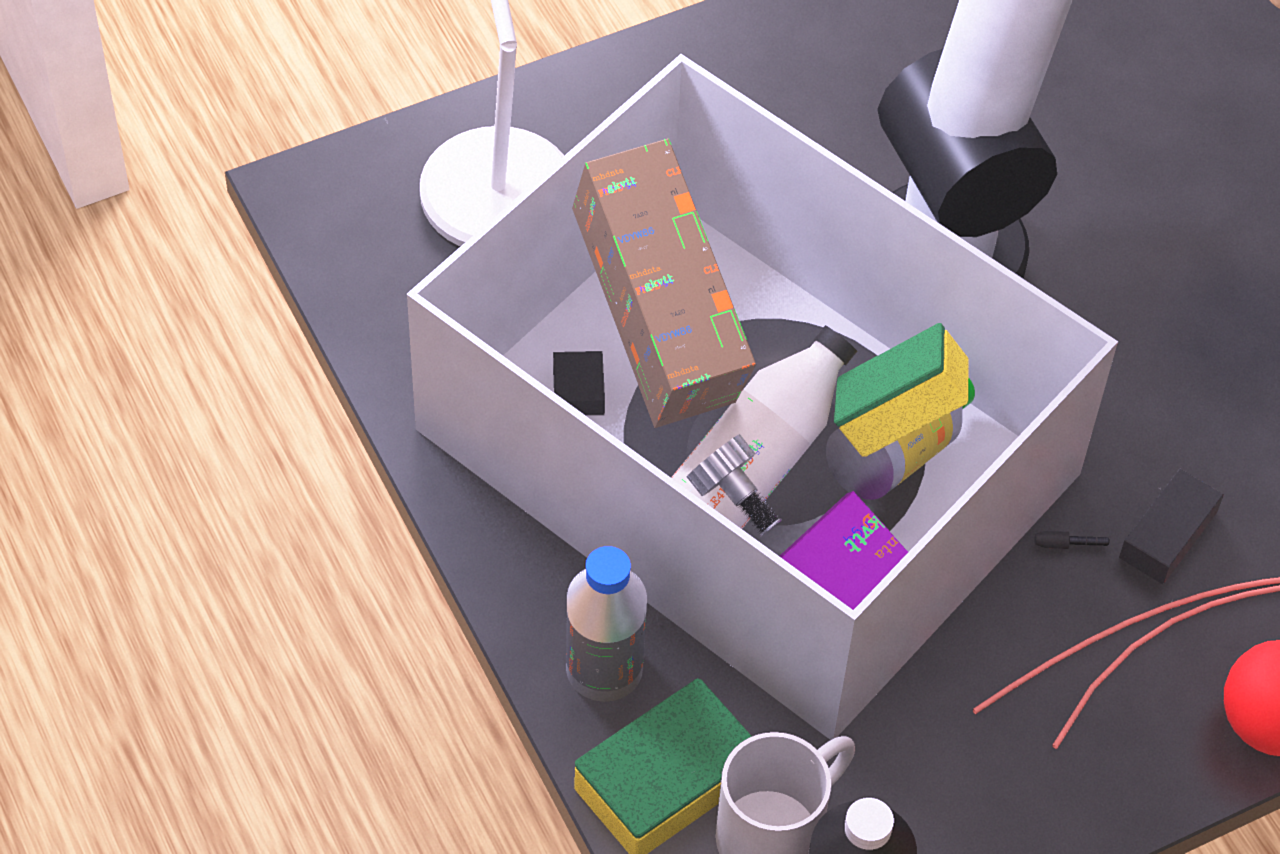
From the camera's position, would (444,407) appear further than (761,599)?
Yes

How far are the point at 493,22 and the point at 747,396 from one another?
149.8 centimetres

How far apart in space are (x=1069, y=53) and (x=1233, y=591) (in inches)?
20.67

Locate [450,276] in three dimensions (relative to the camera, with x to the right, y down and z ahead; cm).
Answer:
(-13.5, -10.7, 203.7)

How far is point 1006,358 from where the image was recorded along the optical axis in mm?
2102

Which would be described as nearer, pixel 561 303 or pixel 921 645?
pixel 921 645

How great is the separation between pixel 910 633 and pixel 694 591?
0.15 m

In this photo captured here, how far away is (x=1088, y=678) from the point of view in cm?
204.7

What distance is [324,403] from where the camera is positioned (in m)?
3.12

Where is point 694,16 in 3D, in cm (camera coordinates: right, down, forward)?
(4.6, -34.3, 239.2)

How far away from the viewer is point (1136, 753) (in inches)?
79.28

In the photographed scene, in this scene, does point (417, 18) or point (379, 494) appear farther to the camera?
point (417, 18)

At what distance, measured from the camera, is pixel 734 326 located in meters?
1.96

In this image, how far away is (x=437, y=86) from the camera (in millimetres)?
3374

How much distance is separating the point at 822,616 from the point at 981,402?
13.02 inches

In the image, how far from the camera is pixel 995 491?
197.2cm

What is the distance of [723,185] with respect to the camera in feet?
7.26
